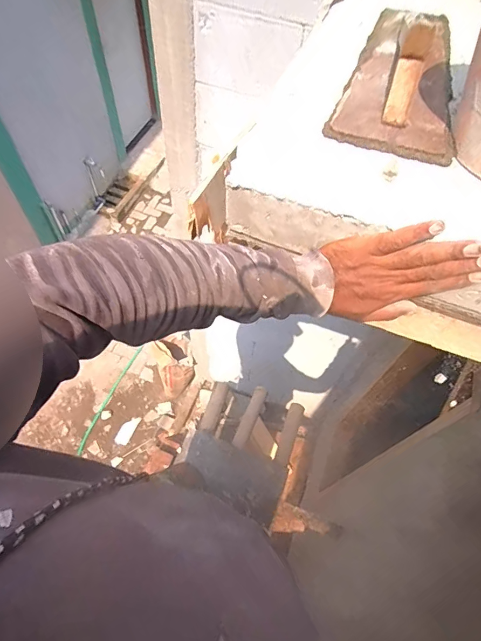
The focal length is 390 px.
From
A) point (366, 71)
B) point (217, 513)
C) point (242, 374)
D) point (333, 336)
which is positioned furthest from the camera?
point (242, 374)

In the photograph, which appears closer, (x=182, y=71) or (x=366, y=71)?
(x=366, y=71)

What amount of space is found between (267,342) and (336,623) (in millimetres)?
1577

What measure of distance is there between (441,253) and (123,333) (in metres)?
0.328

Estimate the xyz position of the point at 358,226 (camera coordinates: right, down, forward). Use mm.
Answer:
(132, -104, 434)

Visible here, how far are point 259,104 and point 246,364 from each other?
5.996 ft

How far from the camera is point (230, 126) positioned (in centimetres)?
132.4

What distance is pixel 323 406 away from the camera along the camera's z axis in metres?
2.835

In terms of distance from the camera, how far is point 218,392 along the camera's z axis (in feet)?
5.146

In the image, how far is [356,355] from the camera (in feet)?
7.678

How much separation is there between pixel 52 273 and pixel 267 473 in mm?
1268

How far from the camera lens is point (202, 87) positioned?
121.4cm

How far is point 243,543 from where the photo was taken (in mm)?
369

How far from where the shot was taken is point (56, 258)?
0.318m

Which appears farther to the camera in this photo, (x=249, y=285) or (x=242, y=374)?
(x=242, y=374)

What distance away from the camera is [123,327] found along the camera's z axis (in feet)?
1.143

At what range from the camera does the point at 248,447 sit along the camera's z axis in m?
1.453

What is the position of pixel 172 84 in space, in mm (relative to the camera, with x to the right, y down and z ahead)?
(-218, -753, 1256)

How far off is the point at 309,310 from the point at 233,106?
3.459 ft

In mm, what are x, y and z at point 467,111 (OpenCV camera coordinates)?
(257, -236, 443)

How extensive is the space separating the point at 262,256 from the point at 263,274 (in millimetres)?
19

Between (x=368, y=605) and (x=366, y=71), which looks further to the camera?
(x=368, y=605)

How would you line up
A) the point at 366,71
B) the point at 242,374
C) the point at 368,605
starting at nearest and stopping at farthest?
the point at 366,71 < the point at 368,605 < the point at 242,374
